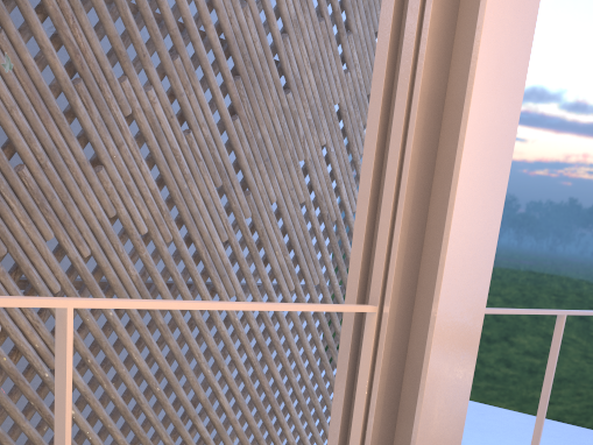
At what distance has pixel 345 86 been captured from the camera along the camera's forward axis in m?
4.33

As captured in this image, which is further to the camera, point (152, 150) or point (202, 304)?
point (152, 150)

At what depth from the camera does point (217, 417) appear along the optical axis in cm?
373

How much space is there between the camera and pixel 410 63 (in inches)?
57.6

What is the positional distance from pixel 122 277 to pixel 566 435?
9190 millimetres

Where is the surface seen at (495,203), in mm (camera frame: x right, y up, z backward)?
(287, 27, -1502)

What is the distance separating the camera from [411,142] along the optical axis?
146 centimetres

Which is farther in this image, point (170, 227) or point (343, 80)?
point (343, 80)

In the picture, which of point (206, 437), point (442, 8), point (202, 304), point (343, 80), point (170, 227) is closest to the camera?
point (202, 304)

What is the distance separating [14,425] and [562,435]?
9.43 m

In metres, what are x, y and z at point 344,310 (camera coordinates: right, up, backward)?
(0.06, -0.11, -1.40)

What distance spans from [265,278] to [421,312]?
2.47 metres

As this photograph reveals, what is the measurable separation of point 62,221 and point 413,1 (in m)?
1.78

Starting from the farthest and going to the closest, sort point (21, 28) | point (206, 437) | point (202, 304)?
point (206, 437), point (21, 28), point (202, 304)

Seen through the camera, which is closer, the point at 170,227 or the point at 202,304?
the point at 202,304

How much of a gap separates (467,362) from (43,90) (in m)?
1.79

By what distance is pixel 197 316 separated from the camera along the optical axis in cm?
359

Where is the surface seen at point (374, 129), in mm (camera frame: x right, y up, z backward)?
(109, 117, -1490)

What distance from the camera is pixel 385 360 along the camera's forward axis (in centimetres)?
146

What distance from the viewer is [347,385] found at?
149 cm

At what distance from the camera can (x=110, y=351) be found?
320cm

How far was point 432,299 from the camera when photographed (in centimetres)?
149

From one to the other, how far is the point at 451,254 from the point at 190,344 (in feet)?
7.42
